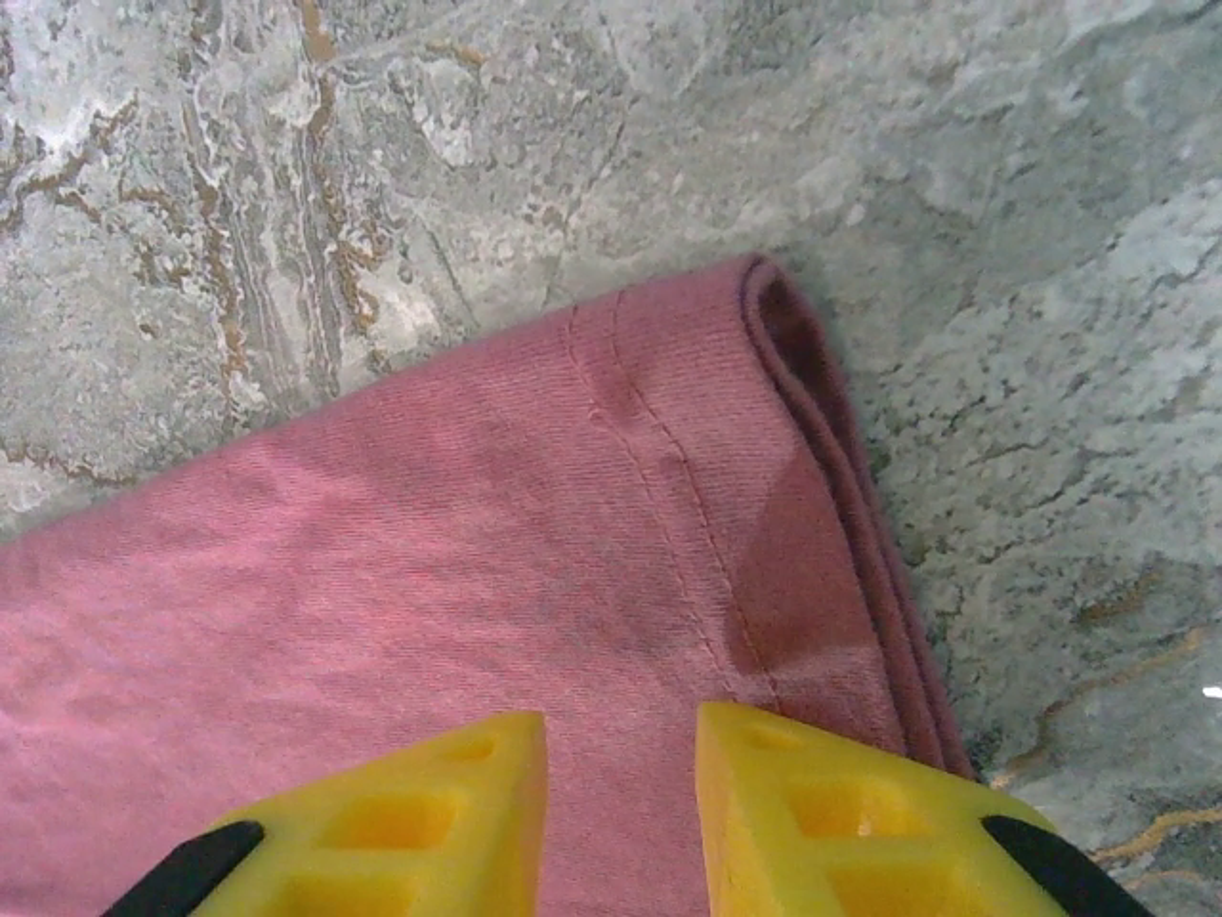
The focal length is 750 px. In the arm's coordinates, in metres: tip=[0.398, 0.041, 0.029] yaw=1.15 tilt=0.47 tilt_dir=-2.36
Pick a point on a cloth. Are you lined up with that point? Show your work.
Cloth: at (600, 520)
Where the gripper would land: (651, 700)
Error right in the image ≈ -0.005 m
Error up in the image ≈ 0.026 m
Image right, in the arm's axes = (cos(yaw), sin(yaw)) = (cos(1.15), sin(1.15)) = (0.408, 0.913)
Image up, in the arm's axes = (-sin(yaw), cos(yaw)) = (-0.913, 0.408)
Move = error right × image right + error up × image up = -0.005 × (0.408, 0.913) + 0.026 × (-0.913, 0.408) = (-0.026, 0.006) m
Target = tip + move = (0.398, 0.041) + (-0.026, 0.006) = (0.372, 0.047) m
Distance to move = √((-0.026)² + 0.006²) = 0.027 m
Lined up (within 0.02 m)? 0.027 ≥ 0.02, so no
